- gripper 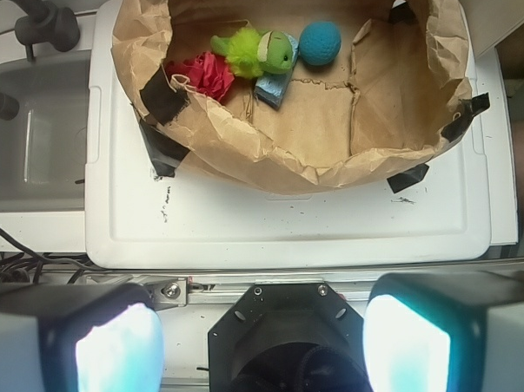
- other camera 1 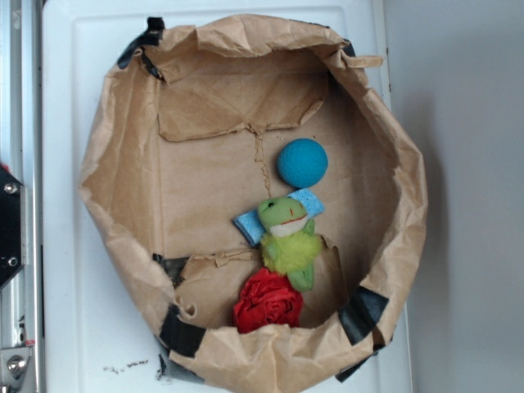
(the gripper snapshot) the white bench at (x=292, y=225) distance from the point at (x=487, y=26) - 281 millimetres
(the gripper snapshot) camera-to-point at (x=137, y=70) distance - 176 millimetres
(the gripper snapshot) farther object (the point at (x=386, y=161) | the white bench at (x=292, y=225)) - The white bench at (x=292, y=225)
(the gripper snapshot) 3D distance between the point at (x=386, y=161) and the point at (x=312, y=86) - 161 millimetres
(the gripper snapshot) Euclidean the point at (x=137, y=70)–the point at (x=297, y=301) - 226 millimetres
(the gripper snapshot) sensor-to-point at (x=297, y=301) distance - 261 millimetres
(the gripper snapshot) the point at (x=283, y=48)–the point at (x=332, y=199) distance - 145 millimetres
